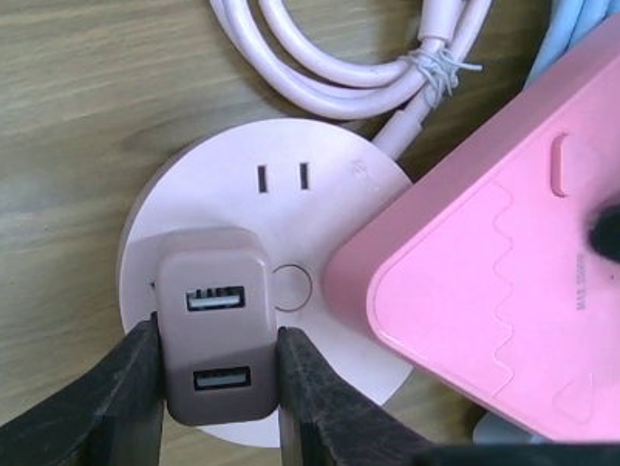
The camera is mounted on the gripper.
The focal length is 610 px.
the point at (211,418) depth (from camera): 0.13 metres
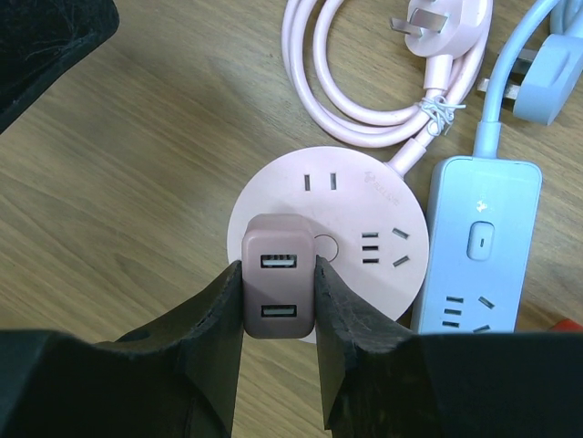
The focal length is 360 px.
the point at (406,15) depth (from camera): 0.18 metres
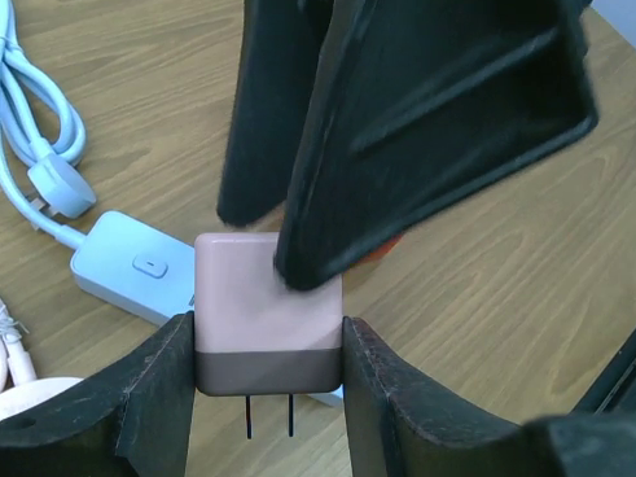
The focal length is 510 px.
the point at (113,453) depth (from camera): 0.07 metres
